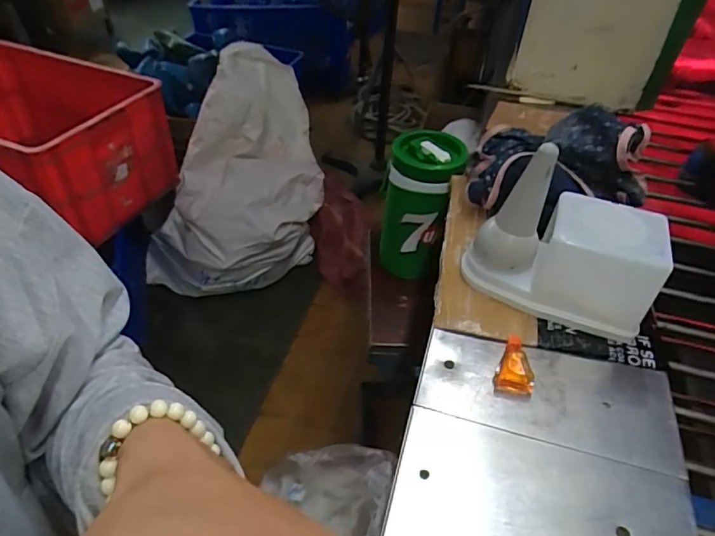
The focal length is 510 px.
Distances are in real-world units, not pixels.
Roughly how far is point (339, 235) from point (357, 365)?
0.49 meters

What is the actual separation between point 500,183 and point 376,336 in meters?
0.32

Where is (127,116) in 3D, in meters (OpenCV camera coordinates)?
(-0.558, -0.367, 1.233)

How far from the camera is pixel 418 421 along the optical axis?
466 mm

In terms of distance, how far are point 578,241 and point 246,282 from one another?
1194 mm

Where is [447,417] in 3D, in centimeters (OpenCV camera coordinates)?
(8.3, 13.7, 46.7)

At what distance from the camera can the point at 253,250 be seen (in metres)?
1.50

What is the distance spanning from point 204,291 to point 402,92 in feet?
4.91

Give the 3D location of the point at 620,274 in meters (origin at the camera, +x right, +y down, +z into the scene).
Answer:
(0.257, 0.007, 0.497)

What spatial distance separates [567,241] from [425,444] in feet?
0.78

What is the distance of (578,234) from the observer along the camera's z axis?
50.0cm

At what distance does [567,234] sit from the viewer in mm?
500

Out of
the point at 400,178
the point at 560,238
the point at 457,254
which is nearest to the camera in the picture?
the point at 560,238

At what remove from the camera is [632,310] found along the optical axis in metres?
0.51

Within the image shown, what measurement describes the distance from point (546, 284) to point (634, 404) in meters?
0.14

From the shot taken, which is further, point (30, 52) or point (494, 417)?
point (30, 52)

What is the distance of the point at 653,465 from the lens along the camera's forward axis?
437 mm

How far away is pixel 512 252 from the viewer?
546mm

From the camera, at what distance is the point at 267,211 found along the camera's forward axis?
146.5 centimetres

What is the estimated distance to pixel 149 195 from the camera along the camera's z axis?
1.34 meters

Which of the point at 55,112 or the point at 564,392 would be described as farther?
the point at 55,112

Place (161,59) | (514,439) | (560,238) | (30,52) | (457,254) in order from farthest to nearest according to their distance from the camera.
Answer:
(161,59) → (30,52) → (457,254) → (560,238) → (514,439)

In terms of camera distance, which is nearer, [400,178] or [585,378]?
[585,378]
